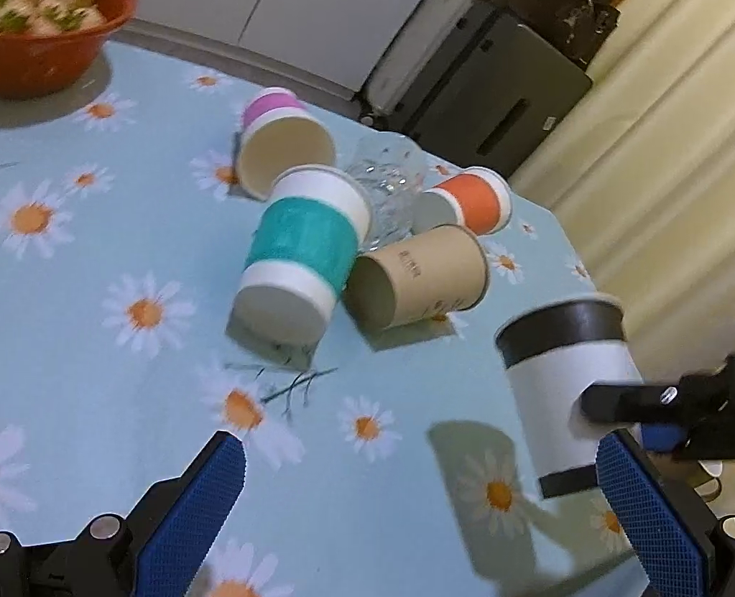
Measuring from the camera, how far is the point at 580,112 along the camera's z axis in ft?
3.754

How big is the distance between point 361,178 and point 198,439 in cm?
20.9

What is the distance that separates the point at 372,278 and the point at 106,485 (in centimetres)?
19.8

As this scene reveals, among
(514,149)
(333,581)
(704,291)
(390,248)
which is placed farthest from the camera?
(514,149)

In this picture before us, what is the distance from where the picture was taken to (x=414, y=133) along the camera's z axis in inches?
50.72

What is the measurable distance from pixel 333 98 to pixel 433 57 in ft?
1.464

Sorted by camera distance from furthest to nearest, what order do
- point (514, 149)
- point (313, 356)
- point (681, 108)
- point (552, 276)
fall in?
1. point (514, 149)
2. point (681, 108)
3. point (552, 276)
4. point (313, 356)

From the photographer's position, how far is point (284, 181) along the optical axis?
0.892ft

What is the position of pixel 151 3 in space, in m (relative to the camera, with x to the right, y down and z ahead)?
(-0.775, -0.999, 1.144)

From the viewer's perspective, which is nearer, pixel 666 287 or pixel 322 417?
pixel 322 417

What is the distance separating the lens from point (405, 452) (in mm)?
256

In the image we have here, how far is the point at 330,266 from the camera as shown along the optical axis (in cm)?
24.2

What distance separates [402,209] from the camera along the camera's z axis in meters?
0.336

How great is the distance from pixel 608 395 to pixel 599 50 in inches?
54.95

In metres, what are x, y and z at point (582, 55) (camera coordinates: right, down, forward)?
(0.614, -0.738, 1.069)

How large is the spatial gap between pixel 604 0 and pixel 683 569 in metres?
1.591

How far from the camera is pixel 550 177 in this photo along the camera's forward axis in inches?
48.43

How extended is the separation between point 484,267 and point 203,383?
0.209 m

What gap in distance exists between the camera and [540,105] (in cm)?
115.2

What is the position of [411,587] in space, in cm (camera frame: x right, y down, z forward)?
(1.9, 15.2, 19.8)

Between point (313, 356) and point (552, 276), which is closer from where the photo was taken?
point (313, 356)

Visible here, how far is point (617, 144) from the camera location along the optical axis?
1035mm

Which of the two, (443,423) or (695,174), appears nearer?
(443,423)
